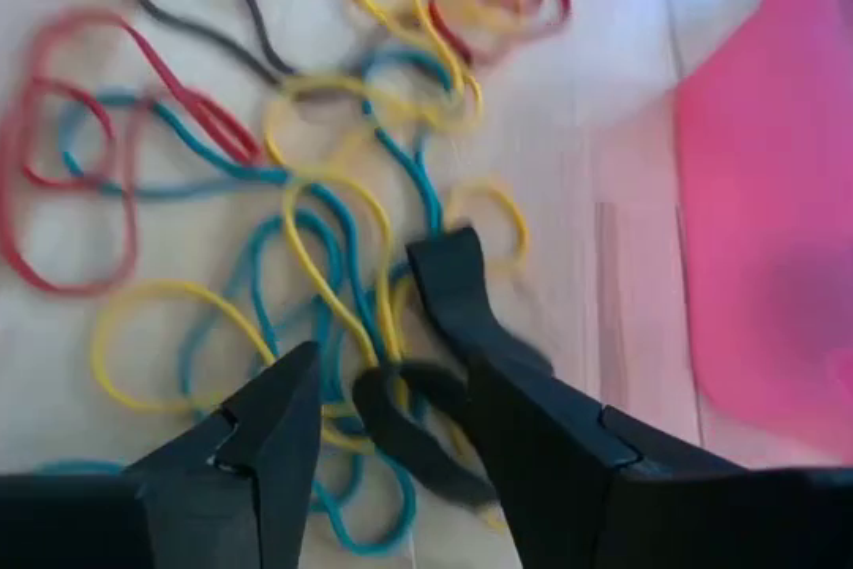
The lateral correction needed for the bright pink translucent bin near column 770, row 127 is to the right.
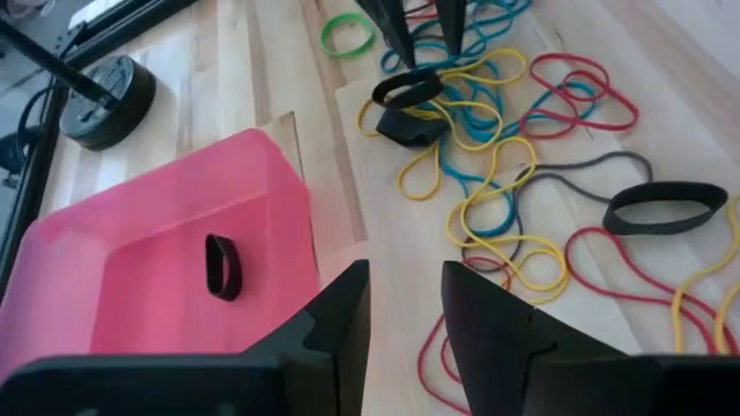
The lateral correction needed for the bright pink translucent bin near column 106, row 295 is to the left.
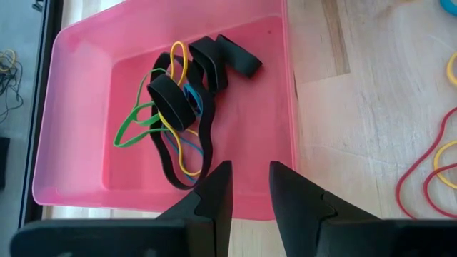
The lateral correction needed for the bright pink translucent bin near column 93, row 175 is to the left.
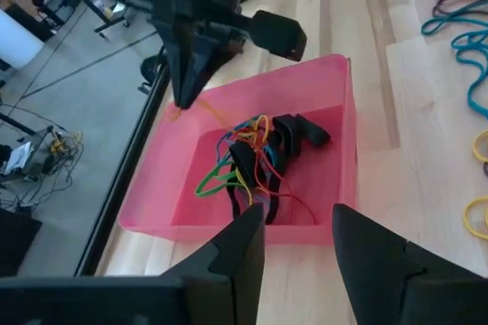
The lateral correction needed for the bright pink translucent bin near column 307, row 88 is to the right.
